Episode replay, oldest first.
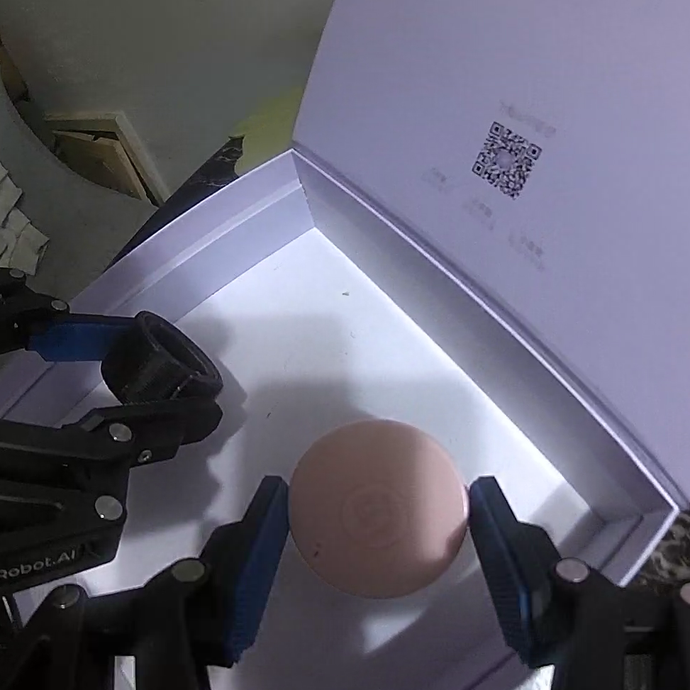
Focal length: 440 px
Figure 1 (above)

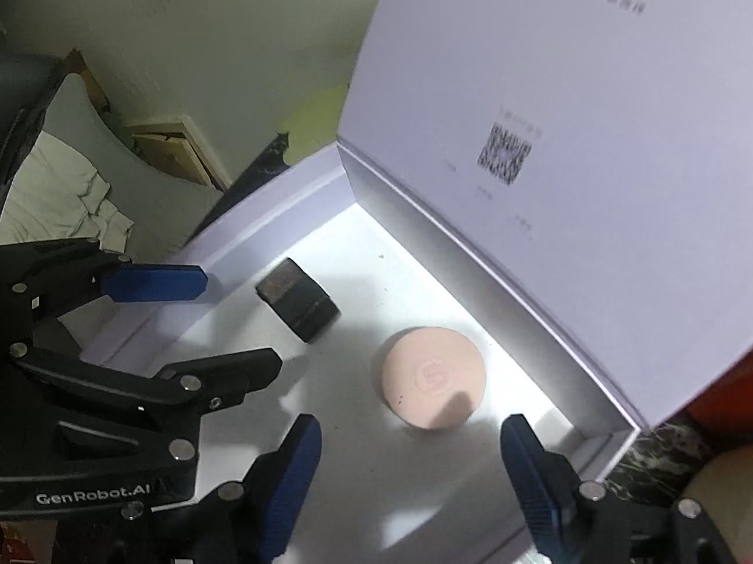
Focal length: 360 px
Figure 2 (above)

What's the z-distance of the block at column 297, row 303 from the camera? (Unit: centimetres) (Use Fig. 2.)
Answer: about 18.2 cm
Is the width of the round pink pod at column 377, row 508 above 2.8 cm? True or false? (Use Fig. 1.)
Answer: true
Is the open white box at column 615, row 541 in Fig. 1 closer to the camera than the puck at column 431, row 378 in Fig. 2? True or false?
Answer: true
